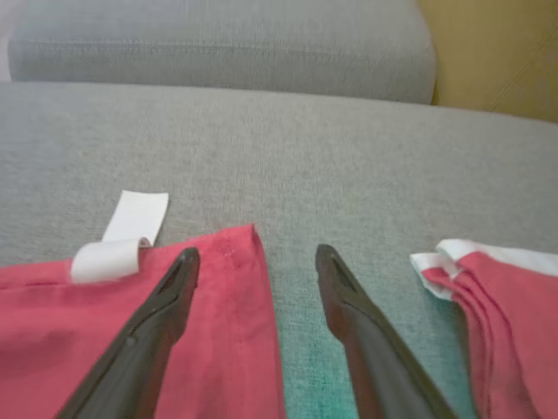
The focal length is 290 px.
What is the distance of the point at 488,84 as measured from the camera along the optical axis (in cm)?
36.2

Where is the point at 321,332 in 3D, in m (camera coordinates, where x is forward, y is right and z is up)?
(0.120, 0.018, -0.052)

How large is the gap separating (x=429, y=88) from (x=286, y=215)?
343 millimetres

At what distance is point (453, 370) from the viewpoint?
0.391 ft

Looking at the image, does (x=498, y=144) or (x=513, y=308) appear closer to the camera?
(x=513, y=308)

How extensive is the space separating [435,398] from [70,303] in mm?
124

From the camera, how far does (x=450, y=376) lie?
0.118 meters

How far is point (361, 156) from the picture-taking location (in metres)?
0.194

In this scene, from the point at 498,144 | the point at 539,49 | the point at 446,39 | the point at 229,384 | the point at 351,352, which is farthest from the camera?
the point at 446,39

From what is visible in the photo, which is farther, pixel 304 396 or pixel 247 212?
pixel 247 212

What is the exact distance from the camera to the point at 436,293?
5.09 inches

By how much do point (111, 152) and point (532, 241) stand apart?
0.821 feet

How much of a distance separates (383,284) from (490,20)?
0.375 meters

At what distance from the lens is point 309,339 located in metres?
0.118

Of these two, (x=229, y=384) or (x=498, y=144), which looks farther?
(x=498, y=144)

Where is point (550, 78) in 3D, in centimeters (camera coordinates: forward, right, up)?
(31.7, 27.9, 13.5)

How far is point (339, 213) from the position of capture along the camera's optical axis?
0.161 m

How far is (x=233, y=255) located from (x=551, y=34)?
38.1 cm

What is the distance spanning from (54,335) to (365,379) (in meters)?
0.109

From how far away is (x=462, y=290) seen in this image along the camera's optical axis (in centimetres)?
11.5

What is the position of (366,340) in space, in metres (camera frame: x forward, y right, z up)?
(0.070, 0.021, -0.032)

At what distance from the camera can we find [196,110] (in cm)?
20.7

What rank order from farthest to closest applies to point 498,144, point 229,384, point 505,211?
point 498,144 > point 505,211 > point 229,384
